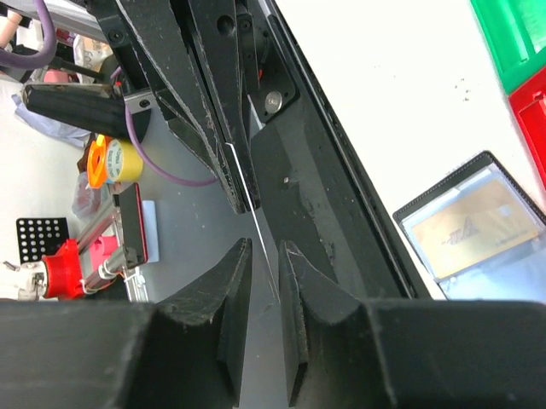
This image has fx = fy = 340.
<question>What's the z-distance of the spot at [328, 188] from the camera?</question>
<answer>39.8cm</answer>
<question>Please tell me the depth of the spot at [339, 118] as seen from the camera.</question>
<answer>38.9cm</answer>
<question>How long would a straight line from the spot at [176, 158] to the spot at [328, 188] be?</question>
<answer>32.8cm</answer>
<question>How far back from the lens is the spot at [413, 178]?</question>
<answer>33.1cm</answer>
